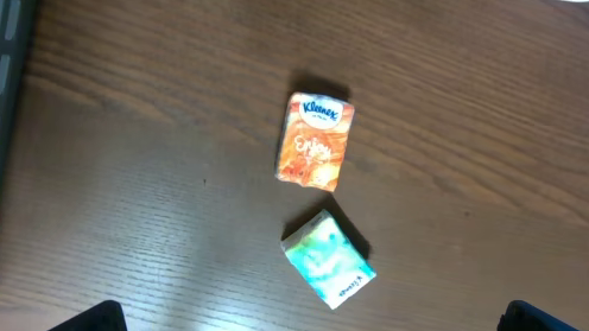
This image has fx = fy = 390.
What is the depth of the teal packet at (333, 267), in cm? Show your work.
Real size ≈ 7.7 cm
Edge pixels: (301, 226), (354, 294)
Size in the image = √((354 - 301)² + (294 - 226)²) = 86 px
Distance = focal length × real size / size in the image = 390 × 7.7 / 86 = 34.9 cm
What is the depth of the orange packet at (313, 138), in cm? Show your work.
Real size ≈ 7.5 cm
Edge pixels: (303, 185), (324, 95)
Size in the image = √((324 - 303)² + (185 - 95)²) = 92 px
Distance = focal length × real size / size in the image = 390 × 7.5 / 92 = 31.8 cm
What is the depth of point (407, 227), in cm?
37.8
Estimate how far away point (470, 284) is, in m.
0.404
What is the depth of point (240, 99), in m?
0.326
